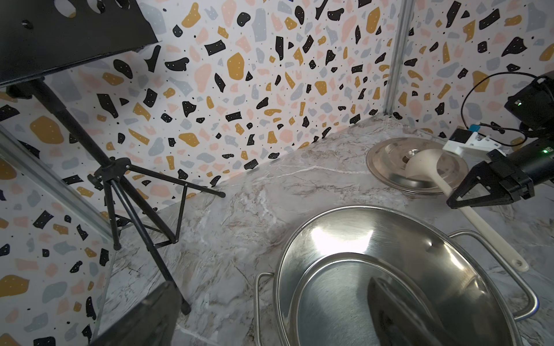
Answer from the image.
How far off is the pot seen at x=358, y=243 from whoever took this picture?
=> Looking through the camera, the pot is about 396 mm away.
do i go right to grab the pot? Answer yes or no.
=> Yes.
